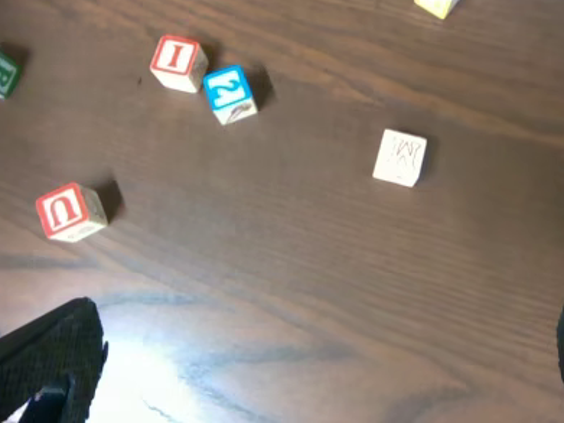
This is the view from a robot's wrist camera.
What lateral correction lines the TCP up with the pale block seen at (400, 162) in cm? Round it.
right 5cm
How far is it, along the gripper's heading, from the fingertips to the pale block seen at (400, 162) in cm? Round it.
roughly 22cm
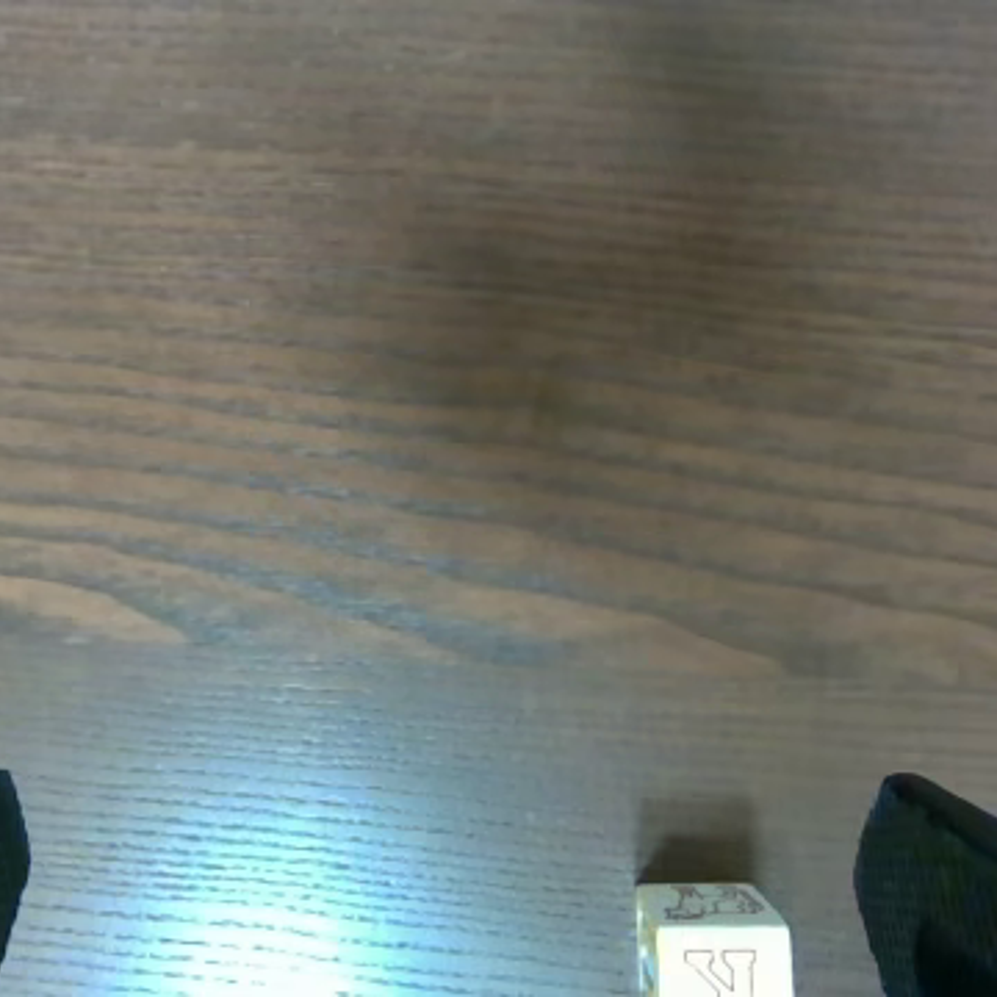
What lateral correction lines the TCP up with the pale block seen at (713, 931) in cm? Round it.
right 6cm
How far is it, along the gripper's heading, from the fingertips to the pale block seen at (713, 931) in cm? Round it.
roughly 7cm
